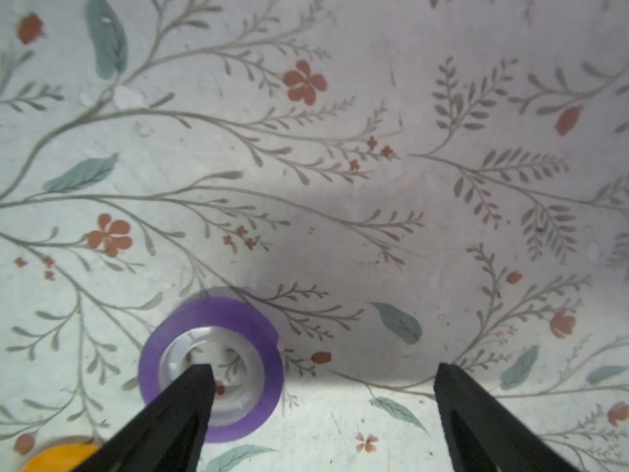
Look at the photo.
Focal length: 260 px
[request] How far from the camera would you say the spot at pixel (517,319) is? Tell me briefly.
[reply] The z-distance from the camera to the spot at pixel (517,319) is 11.4 centimeters.
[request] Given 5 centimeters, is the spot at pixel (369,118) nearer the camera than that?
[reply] nope
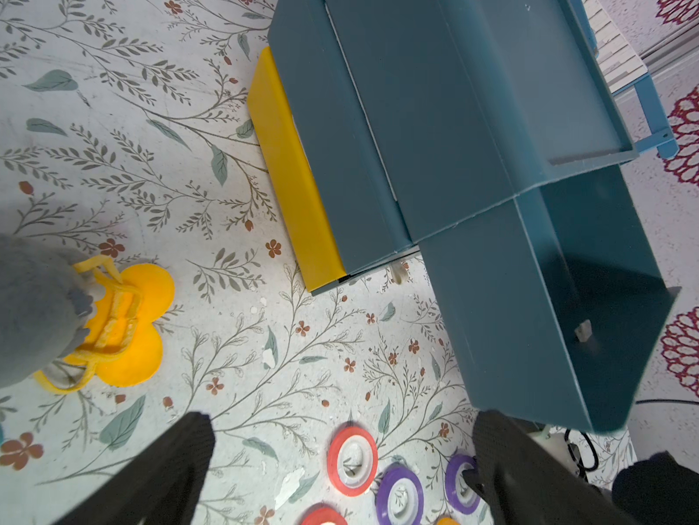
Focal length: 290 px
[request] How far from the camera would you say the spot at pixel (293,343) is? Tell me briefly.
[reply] The z-distance from the camera to the spot at pixel (293,343) is 27.5 centimeters.
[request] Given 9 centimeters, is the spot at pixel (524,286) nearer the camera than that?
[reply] nope
